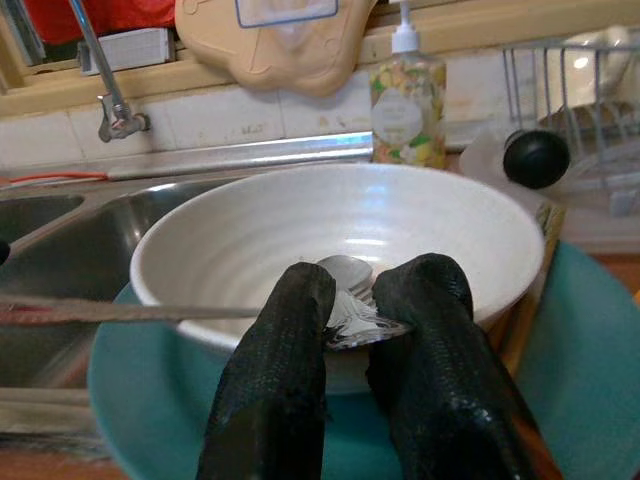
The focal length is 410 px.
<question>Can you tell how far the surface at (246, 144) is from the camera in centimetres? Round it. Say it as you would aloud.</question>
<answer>Sixty-one centimetres.</answer>
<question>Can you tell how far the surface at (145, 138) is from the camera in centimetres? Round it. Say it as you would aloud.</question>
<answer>Sixty-five centimetres.</answer>
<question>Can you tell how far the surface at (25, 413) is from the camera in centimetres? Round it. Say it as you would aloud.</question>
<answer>Nineteen centimetres.</answer>
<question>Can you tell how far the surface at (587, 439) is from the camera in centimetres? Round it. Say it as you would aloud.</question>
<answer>Eleven centimetres.</answer>
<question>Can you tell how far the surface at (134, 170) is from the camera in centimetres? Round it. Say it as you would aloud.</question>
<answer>Sixty-four centimetres.</answer>
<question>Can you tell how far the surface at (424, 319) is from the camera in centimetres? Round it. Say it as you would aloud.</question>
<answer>Seven centimetres.</answer>
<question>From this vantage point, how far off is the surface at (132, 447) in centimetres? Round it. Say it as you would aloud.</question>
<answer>Thirteen centimetres.</answer>
